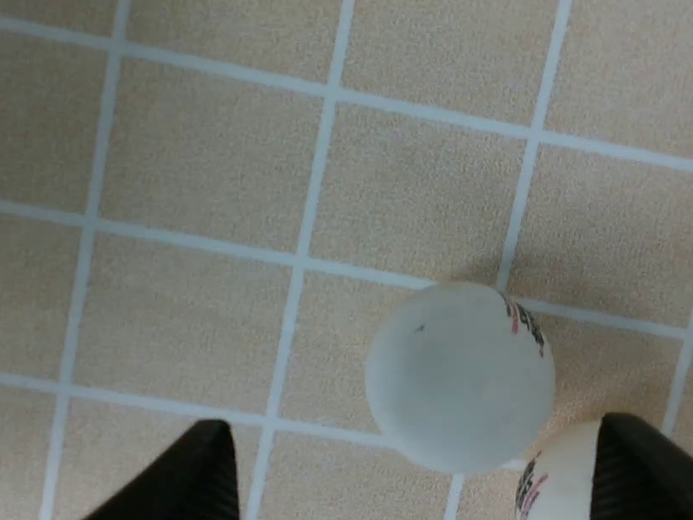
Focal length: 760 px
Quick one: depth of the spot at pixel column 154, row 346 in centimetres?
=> 18 cm
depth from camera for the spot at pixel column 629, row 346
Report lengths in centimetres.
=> 18 cm
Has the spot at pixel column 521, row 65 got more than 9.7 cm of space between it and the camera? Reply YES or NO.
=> YES
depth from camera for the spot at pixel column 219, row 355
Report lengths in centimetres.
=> 18 cm
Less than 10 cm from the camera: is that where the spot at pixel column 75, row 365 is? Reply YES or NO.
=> NO
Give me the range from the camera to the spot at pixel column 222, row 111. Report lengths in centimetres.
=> 17 cm
